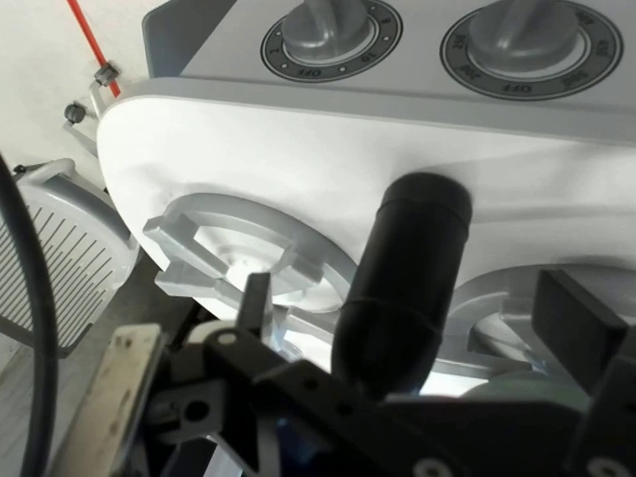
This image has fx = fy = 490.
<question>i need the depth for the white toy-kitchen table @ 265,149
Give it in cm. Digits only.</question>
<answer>18.8</answer>
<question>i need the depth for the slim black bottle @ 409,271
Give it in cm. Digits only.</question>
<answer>14.7</answer>
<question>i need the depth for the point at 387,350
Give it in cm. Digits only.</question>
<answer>13.5</answer>
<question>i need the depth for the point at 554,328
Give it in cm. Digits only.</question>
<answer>14.9</answer>
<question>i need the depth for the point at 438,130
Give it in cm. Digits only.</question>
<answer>15.0</answer>
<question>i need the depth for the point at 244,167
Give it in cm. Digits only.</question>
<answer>20.4</answer>
